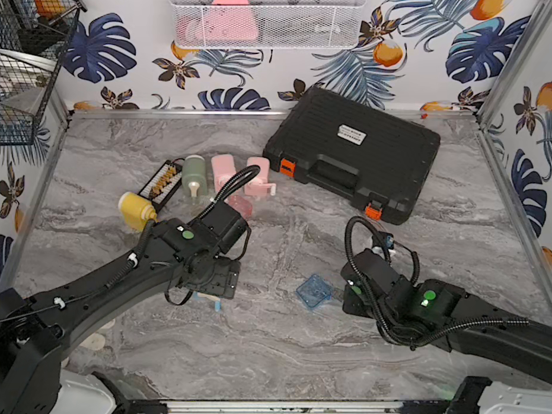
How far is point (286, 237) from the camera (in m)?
1.001
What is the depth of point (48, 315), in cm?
44.8
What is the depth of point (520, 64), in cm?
109.2
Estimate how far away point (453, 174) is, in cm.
111.6
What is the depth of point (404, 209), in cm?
97.2
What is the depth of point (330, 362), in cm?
83.6
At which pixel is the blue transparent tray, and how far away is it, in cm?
(313, 290), 92.1 cm
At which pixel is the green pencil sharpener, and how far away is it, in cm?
(195, 183), 101.9 cm
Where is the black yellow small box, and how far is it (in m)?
(163, 184), 1.073 m
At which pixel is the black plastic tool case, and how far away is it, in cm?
(394, 161), 104.9 cm
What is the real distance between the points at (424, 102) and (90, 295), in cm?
109.6
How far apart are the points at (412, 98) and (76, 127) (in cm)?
94.8
